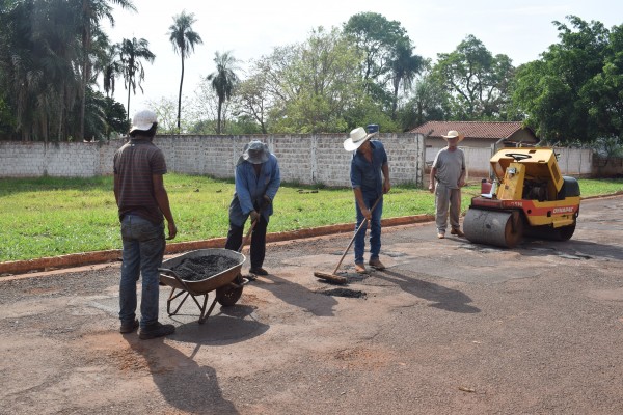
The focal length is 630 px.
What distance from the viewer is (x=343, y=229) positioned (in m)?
12.1

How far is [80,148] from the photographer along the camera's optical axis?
30.9 m

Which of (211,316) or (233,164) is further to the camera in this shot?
(233,164)

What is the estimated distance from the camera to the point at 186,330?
5742mm

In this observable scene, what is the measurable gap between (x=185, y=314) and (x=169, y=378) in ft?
5.47

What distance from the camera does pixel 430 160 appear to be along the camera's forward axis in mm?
34812

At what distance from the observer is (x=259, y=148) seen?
24.5 feet

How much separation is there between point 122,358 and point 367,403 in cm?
202

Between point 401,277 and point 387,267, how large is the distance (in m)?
0.62

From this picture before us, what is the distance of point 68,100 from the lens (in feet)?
109

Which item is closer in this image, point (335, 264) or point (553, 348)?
point (553, 348)

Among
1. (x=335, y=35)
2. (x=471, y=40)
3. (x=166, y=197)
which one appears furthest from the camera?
(x=471, y=40)

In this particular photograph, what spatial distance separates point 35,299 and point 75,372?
2.47 metres

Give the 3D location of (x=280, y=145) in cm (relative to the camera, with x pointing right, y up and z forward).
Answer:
(-130, 261, 2684)

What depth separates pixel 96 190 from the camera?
22.8 m

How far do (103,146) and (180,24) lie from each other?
81.5 ft

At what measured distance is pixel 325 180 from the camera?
2528 cm

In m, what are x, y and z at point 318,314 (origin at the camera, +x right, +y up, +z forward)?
(0.07, -1.06, 6.28)

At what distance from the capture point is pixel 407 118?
60.5 metres

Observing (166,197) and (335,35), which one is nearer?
(166,197)

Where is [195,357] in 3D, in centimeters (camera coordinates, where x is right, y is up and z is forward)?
(-92, -119, 503)

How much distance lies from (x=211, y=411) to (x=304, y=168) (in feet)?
72.6

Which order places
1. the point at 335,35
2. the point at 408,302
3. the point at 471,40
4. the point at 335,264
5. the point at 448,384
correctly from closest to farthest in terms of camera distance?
the point at 448,384 → the point at 408,302 → the point at 335,264 → the point at 335,35 → the point at 471,40
